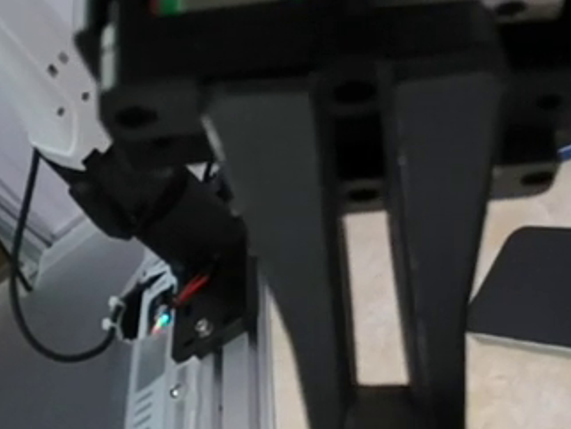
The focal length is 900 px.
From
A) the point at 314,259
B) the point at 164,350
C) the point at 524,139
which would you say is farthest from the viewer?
the point at 164,350

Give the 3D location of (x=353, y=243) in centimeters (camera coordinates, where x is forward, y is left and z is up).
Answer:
(58.1, -4.4, -1.9)

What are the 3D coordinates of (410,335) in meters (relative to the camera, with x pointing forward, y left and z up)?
(0.146, -0.020, -0.020)

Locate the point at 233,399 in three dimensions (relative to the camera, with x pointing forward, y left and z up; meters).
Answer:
(0.556, 0.033, -0.115)

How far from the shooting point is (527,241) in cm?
46.3

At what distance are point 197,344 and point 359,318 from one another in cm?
13.3

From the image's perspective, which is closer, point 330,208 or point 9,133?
point 330,208

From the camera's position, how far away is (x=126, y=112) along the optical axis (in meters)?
0.168

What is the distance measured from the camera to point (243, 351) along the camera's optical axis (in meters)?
0.584

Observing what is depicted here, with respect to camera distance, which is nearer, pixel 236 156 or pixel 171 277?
pixel 236 156

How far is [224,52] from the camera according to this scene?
0.154 meters

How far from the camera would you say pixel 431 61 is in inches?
5.79

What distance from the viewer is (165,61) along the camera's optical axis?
155mm

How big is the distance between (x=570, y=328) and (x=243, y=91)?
0.299m

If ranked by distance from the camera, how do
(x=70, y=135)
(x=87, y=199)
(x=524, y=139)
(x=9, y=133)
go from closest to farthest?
(x=524, y=139) < (x=70, y=135) < (x=87, y=199) < (x=9, y=133)

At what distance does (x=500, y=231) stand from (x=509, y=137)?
0.312m

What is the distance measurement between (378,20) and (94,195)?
1.539 ft

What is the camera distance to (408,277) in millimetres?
146

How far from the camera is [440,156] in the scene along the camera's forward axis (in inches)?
5.78

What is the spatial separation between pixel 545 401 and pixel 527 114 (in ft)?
0.808

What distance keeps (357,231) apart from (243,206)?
17.41 inches

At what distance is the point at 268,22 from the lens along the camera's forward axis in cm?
15.5

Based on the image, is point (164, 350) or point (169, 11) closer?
point (169, 11)
